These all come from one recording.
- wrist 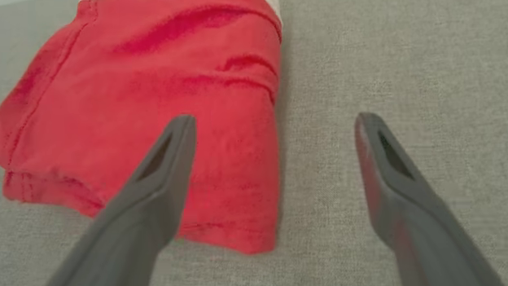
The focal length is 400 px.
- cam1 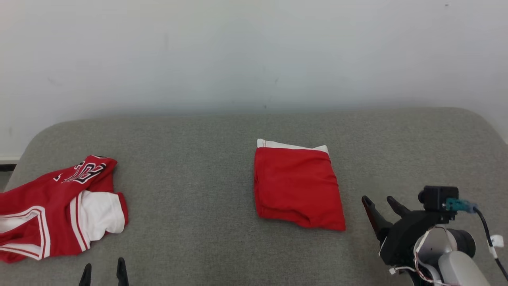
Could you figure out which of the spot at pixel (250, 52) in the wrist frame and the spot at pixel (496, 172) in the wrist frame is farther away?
The spot at pixel (250, 52) in the wrist frame
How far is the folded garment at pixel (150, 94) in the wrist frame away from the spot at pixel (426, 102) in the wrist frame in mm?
155 mm
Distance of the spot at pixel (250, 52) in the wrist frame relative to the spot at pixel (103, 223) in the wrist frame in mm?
159 mm
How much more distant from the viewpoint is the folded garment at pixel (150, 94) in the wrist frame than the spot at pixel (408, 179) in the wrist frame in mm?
139 mm
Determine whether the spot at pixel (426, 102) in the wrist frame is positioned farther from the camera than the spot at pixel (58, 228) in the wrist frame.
No
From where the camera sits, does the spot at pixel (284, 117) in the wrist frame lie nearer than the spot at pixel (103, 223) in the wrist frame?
No
